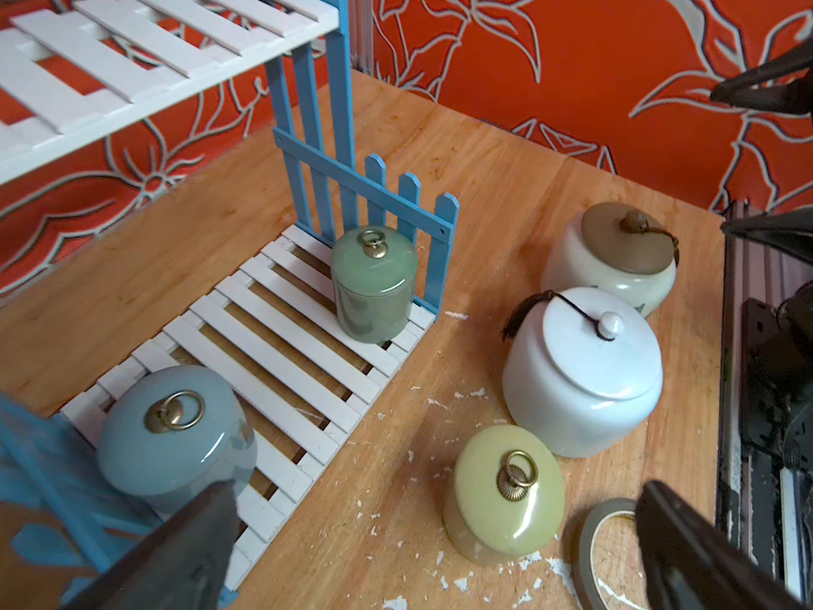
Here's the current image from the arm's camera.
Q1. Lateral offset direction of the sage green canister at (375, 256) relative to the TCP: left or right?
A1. left

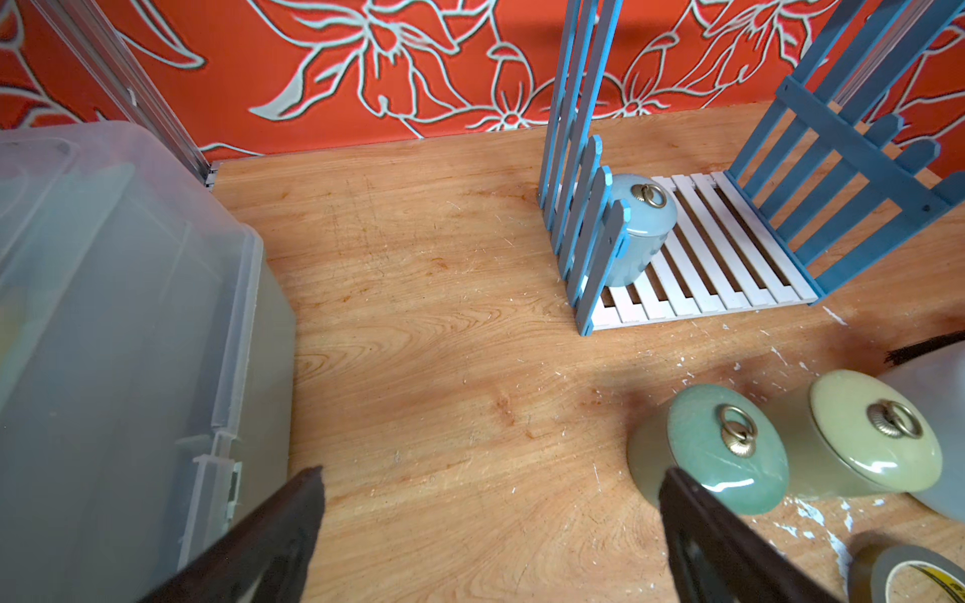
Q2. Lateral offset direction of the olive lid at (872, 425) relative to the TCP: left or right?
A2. right

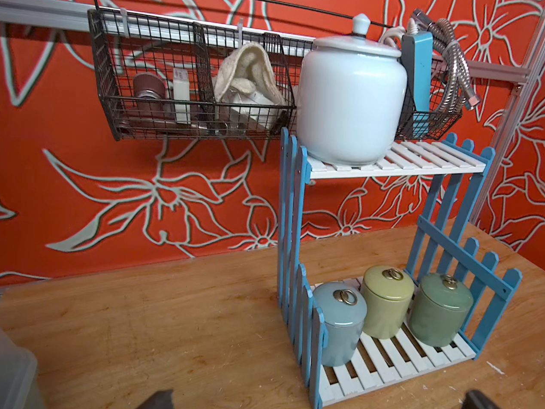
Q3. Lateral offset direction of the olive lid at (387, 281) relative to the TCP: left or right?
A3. right

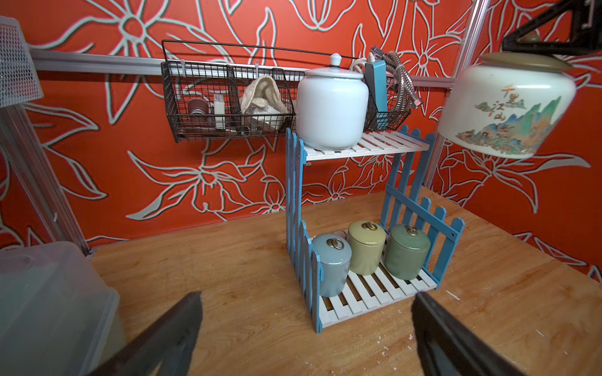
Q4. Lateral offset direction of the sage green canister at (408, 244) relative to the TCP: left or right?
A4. right

